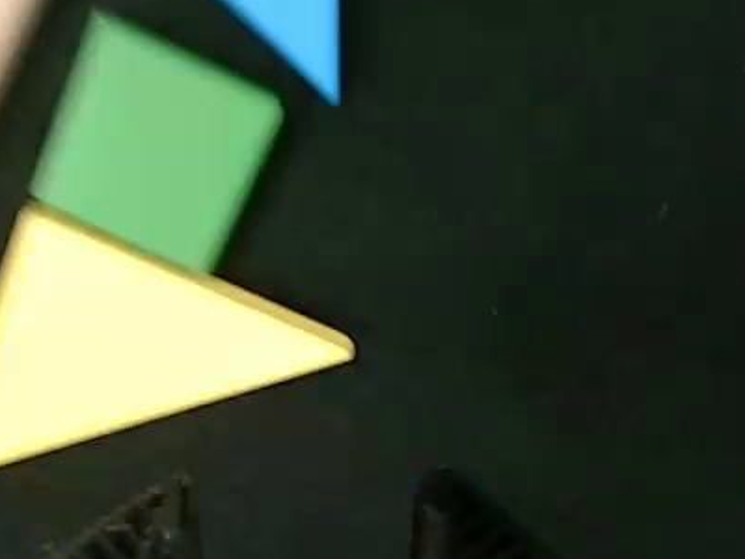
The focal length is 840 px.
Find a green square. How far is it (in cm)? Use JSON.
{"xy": [157, 133], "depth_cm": 14.9}
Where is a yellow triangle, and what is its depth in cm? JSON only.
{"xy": [121, 349], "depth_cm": 17.5}
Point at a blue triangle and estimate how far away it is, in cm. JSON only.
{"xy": [276, 2], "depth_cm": 14.0}
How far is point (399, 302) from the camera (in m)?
0.17
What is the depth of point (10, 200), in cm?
16.4
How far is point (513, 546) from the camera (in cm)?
11.1
